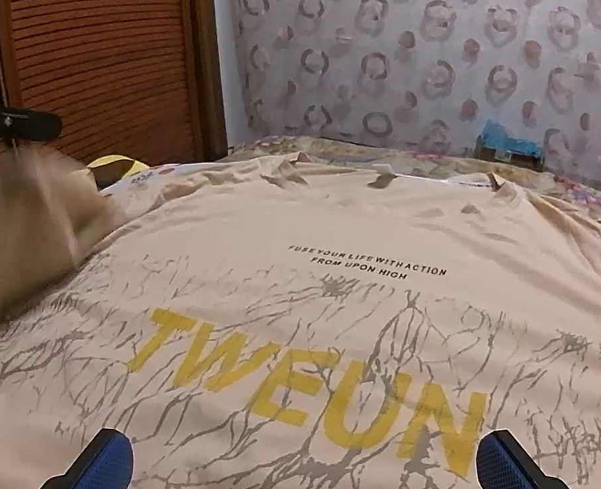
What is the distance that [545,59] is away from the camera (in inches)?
61.17

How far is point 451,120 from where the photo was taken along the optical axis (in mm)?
1863

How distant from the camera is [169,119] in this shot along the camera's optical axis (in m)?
1.253

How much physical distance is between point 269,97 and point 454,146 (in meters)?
1.002

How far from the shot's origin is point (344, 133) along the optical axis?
6.917ft

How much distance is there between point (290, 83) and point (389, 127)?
569 millimetres

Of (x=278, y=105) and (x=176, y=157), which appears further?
(x=278, y=105)

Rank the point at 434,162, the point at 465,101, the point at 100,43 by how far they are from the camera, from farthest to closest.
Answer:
the point at 465,101 > the point at 434,162 > the point at 100,43

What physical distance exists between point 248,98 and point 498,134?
51.93 inches

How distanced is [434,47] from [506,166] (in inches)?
32.99

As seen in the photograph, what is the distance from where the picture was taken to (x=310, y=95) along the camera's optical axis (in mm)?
2108

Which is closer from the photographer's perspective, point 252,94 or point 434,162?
point 434,162

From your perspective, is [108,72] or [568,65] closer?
[108,72]

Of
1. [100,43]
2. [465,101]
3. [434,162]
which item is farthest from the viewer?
[465,101]

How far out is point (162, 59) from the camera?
3.806ft

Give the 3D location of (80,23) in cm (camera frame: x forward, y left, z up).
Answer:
(83.8, 53.2, 56.9)

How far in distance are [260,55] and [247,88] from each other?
209mm

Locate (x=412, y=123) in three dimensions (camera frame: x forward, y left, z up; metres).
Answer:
(1.949, -0.535, 0.598)

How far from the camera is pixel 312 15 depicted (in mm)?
1915

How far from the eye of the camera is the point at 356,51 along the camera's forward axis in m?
1.917

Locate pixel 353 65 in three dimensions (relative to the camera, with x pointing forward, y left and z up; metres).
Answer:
(1.957, -0.255, 0.899)

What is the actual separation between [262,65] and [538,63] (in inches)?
54.57

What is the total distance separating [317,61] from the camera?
2021 millimetres
